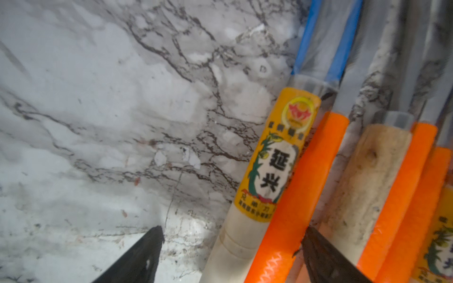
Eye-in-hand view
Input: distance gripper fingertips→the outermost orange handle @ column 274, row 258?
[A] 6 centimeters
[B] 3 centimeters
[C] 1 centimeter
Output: [B]
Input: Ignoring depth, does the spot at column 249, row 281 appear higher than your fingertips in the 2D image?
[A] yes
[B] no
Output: [B]
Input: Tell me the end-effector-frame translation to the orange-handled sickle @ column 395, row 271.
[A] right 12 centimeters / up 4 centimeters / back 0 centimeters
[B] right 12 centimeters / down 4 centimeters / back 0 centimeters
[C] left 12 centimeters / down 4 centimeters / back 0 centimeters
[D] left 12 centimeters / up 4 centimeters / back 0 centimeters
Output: [B]
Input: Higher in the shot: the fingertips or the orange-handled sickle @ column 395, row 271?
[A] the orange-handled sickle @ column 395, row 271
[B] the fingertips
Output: [B]
